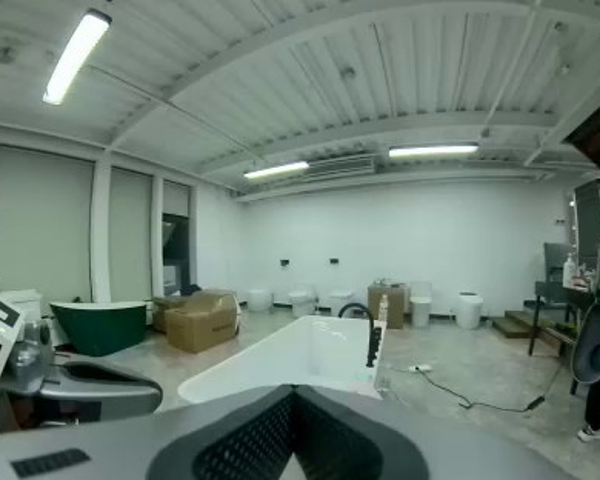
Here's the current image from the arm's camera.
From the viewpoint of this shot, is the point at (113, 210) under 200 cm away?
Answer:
no
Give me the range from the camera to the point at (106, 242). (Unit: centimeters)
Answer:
about 278.0 cm
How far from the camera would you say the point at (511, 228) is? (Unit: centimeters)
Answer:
about 323.2 cm
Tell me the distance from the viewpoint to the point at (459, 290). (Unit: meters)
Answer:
about 3.547 m
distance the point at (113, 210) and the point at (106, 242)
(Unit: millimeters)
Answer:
about 551 mm
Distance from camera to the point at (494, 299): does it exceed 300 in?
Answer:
no
